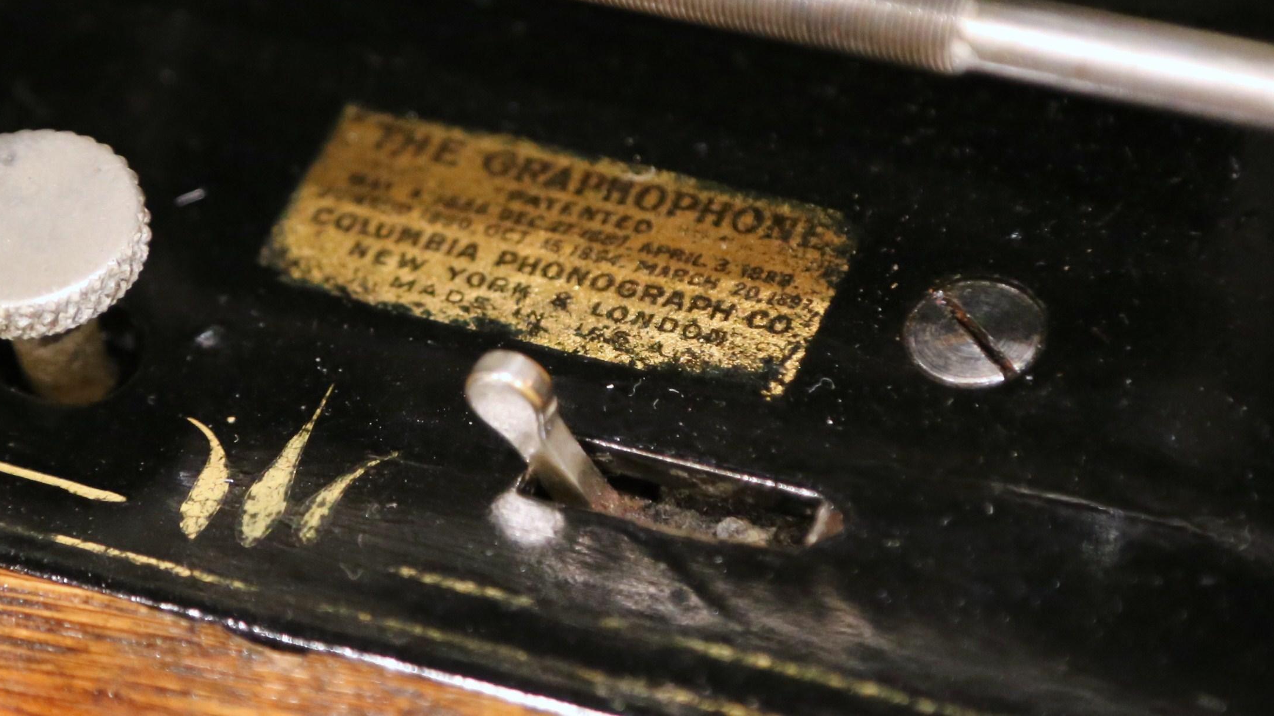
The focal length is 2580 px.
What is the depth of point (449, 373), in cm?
18.9
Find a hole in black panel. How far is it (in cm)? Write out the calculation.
Position in the image: (709, 500)
Edges: (526, 477), (841, 529)
Size in the image = √((841 - 526)² + (529 - 477)²) = 319 px
Physical size ≈ 2.3 cm
Depth = focal length × physical size / size in the image = 2580 × 2.3 / 319 = 18.6 cm
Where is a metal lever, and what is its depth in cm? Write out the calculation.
Position in the image: (536, 429)
Edges: (480, 357), (605, 511)
Size in the image = √((605 - 480)² + (511 - 357)²) = 198 px
Physical size ≈ 1.3 cm
Depth = focal length × physical size / size in the image = 2580 × 1.3 / 198 = 16.9 cm
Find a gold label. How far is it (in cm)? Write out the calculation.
Position in the image: (563, 247)
Edges: (293, 200), (830, 299)
Size in the image = √((830 - 293)² + (299 - 200)²) = 546 px
Physical size ≈ 4.1 cm
Depth = focal length × physical size / size in the image = 2580 × 4.1 / 546 = 19.4 cm
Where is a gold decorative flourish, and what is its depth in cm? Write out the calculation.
Position in the image: (274, 486)
Edges: (241, 544), (332, 386)
Size in the image = √((332 - 241)² + (544 - 386)²) = 182 px
Physical size ≈ 1.3 cm
Depth = focal length × physical size / size in the image = 2580 × 1.3 / 182 = 18.4 cm
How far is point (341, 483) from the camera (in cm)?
18.3
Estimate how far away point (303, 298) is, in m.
0.196
